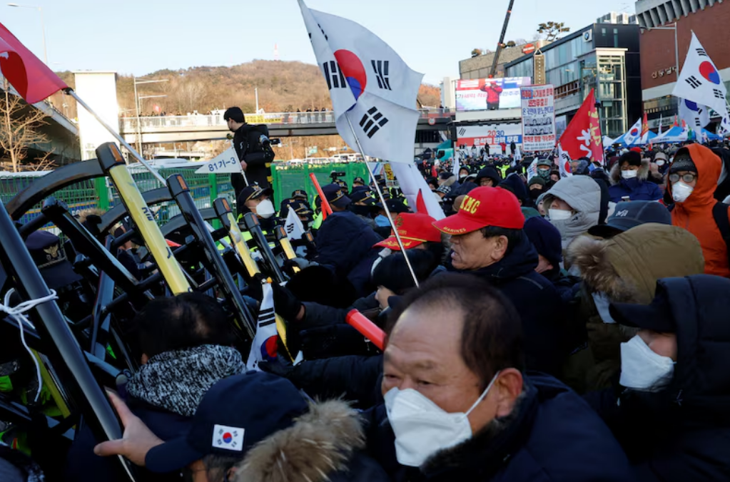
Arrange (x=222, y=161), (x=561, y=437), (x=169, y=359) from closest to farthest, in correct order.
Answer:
(x=561, y=437) → (x=169, y=359) → (x=222, y=161)

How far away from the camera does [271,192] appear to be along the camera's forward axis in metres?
7.74

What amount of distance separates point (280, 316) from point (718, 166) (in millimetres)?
3496

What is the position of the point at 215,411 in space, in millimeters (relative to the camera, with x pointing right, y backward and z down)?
(-396, -1819, 452)

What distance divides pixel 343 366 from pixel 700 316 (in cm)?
146

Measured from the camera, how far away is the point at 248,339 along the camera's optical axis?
125 inches

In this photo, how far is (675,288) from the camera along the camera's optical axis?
6.69 ft

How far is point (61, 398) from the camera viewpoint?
2.68m

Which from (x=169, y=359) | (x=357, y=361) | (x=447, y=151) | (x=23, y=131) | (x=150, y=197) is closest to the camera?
(x=169, y=359)

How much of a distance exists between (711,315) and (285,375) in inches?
64.9

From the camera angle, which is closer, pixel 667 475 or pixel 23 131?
pixel 667 475

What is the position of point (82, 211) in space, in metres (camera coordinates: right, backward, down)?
(-2.75, -6.66, -0.29)

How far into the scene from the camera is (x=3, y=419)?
99.0 inches

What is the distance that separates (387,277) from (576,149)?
10.7 meters

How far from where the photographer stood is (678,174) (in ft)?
17.2

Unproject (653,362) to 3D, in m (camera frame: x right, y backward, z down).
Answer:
(0.88, -2.09, 0.37)

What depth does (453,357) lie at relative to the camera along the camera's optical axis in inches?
65.6

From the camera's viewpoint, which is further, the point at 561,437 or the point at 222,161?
the point at 222,161

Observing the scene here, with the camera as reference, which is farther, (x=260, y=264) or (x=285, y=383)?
(x=260, y=264)

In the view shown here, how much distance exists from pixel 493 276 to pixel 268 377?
1.70 m

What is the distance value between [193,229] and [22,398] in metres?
0.98

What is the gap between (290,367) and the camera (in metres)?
2.95

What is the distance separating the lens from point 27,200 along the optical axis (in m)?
2.77
